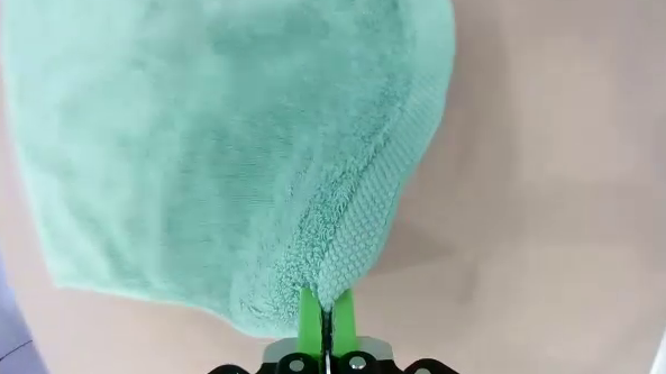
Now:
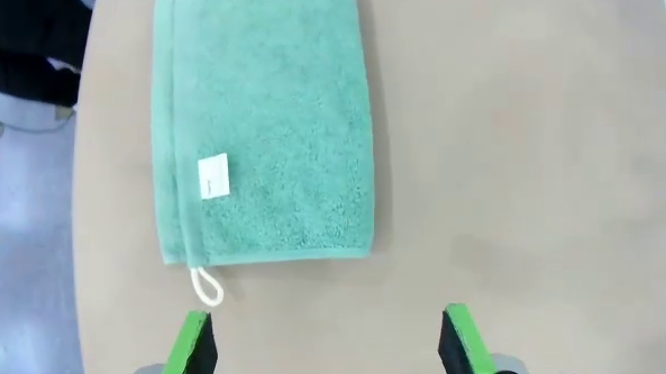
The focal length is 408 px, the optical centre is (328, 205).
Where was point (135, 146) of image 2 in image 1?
[11, 178]
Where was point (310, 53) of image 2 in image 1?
[105, 65]
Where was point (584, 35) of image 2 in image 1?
out of view
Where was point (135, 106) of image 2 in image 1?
[2, 139]
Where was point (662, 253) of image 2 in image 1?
[622, 295]
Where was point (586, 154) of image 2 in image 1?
[495, 158]
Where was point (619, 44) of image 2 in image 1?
out of view
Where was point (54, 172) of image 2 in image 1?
hidden
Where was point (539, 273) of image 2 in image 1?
[413, 319]
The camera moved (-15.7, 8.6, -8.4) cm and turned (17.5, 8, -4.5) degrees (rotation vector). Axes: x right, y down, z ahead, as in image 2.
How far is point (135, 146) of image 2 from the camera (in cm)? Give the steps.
Match in image 1: (11, 178)
Lens distortion: too large to triangulate
Depth by eye: about 33.1 cm
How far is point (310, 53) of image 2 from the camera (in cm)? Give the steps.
Match in image 1: (105, 65)
Lens distortion: too large to triangulate
Depth by eye: about 30.7 cm
